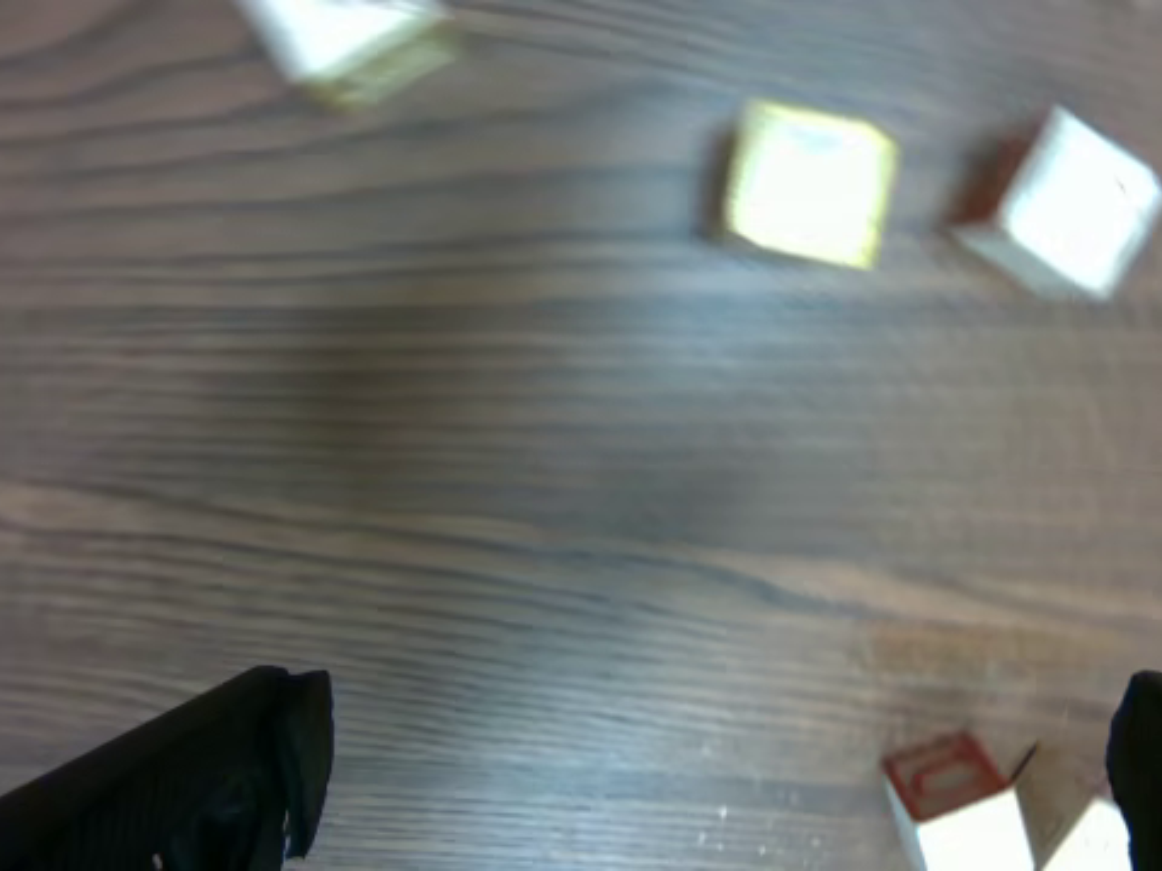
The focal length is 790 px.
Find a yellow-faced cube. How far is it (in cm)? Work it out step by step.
Pixel: (814, 165)
Opposite edges: (796, 256), (824, 114)
Span in the image = sqrt((824 - 796)**2 + (256 - 114)**2) = 145 px
True span ~ 3.1 cm
Depth = focal length * true span / span in the image = 790 * 3.1 / 145 = 16.9 cm
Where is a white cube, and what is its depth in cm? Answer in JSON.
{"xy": [1066, 218], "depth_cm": 18.5}
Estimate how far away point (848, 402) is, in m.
0.22
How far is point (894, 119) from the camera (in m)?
0.20
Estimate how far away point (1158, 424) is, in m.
0.23
